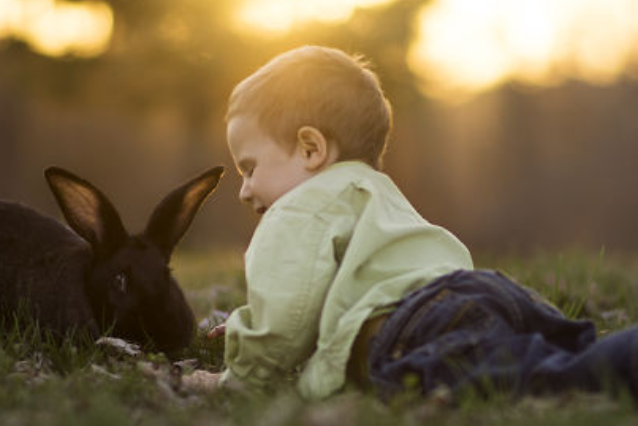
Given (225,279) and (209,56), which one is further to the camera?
(209,56)

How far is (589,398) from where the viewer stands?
3003 mm

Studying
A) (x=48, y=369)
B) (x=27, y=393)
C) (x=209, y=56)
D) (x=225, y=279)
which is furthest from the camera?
(x=209, y=56)

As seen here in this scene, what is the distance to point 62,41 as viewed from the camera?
18549mm

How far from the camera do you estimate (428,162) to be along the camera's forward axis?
72.5 feet

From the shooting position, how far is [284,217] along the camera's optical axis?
12.0 ft

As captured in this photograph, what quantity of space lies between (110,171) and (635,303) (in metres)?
17.7

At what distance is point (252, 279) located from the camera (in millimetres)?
3631

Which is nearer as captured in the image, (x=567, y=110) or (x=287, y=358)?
(x=287, y=358)

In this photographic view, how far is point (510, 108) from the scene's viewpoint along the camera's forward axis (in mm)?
24396

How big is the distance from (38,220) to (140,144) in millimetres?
17408

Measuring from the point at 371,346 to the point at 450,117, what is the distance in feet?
68.0

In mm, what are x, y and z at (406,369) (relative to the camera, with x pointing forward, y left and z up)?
(3295, -273, -494)

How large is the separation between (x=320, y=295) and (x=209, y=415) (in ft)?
2.34

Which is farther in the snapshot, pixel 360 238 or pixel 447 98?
pixel 447 98

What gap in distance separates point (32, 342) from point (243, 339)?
105cm

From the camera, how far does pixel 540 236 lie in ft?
74.1

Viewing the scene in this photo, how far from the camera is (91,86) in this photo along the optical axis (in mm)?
18663

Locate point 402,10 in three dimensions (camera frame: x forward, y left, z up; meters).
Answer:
(17.78, -1.41, 3.43)

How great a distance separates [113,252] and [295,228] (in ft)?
4.10

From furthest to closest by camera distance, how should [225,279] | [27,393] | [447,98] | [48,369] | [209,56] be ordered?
[447,98], [209,56], [225,279], [48,369], [27,393]

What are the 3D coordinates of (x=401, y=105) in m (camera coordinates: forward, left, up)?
(18.83, -1.47, 1.93)

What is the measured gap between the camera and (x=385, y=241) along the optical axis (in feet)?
12.0
